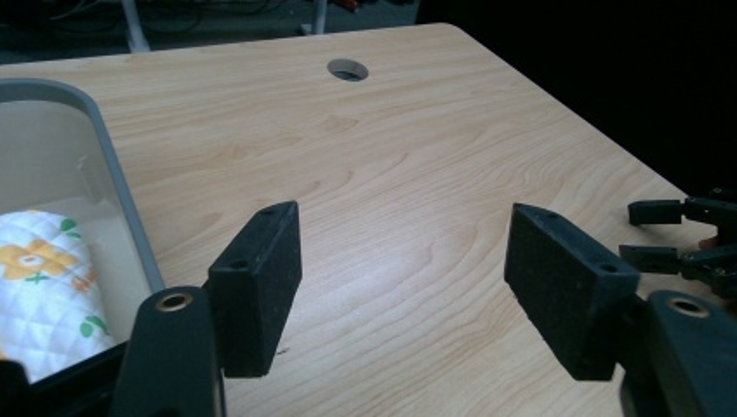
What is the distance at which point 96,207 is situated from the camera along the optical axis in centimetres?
25.8

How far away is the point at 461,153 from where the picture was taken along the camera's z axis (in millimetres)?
386

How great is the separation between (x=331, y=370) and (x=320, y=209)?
0.409 ft

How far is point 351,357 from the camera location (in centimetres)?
23.2

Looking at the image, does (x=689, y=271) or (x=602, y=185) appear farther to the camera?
(x=602, y=185)

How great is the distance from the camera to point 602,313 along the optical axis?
0.069m

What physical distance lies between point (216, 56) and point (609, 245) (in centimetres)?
44.2

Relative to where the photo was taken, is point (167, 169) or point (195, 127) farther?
point (195, 127)

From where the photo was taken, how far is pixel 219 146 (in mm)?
325

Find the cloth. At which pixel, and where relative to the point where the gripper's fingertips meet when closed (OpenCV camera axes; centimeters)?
[42, 278], offset (-16.8, 2.7, 6.8)

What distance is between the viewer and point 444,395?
0.228 metres

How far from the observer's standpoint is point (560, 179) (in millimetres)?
393

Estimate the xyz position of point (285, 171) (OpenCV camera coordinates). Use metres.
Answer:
(-0.071, -0.032, 0.322)

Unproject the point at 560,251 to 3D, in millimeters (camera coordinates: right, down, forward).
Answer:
(40, 9, 78)

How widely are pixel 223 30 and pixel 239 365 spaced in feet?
6.256

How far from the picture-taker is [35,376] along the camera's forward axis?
0.544 ft

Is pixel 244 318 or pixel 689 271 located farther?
pixel 689 271

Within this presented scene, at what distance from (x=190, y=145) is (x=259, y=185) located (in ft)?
0.240
